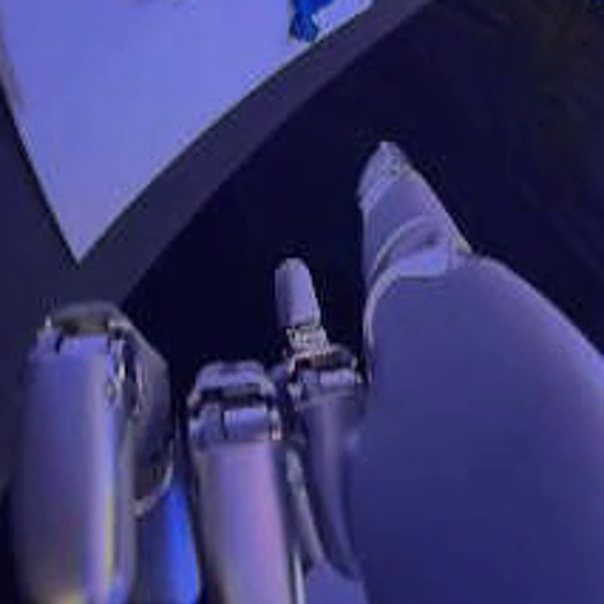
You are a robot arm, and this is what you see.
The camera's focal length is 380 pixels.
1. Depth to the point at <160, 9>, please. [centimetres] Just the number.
18
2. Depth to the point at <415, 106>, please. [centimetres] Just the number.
102
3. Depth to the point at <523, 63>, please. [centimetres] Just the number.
124
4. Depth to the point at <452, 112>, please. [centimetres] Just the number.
105
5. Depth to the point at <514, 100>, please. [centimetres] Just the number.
114
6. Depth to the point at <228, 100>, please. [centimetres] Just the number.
31
